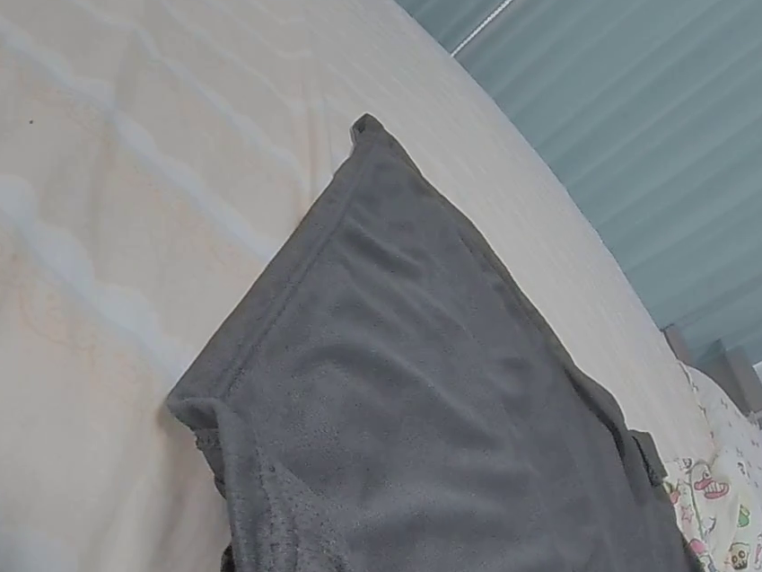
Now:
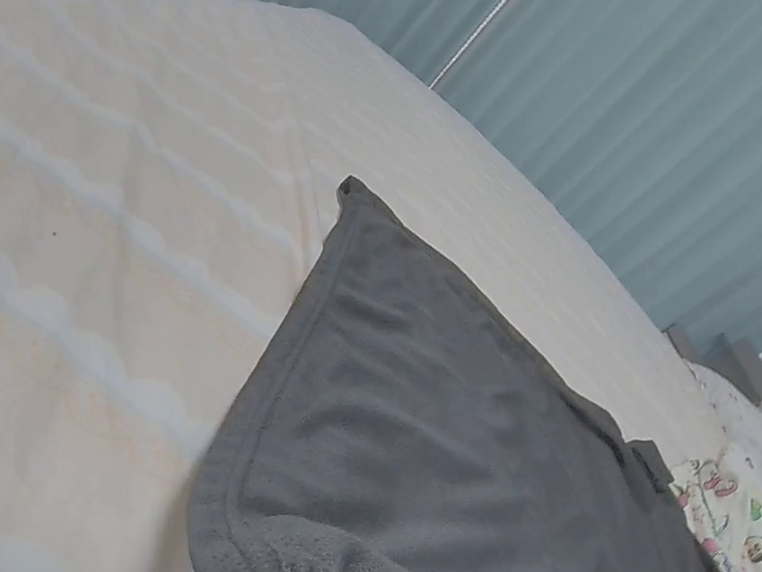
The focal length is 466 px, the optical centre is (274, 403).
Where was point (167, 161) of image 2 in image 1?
[169, 69]
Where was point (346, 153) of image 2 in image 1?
[362, 95]
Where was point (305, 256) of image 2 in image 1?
[313, 184]
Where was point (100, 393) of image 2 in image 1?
[62, 295]
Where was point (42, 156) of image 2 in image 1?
[30, 47]
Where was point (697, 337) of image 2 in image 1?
[693, 340]
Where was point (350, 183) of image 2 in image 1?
[366, 121]
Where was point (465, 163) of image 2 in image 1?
[481, 131]
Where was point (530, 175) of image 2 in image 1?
[543, 158]
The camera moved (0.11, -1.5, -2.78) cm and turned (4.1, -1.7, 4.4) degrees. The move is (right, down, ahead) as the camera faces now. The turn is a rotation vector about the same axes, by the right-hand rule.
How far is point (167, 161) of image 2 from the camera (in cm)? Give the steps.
Same point in image 1: (169, 69)
Lens distortion: too large to triangulate
Estimated depth ~ 26.3 cm
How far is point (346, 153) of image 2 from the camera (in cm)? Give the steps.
Same point in image 1: (362, 95)
Lens distortion: too large to triangulate
Estimated depth ~ 42.3 cm
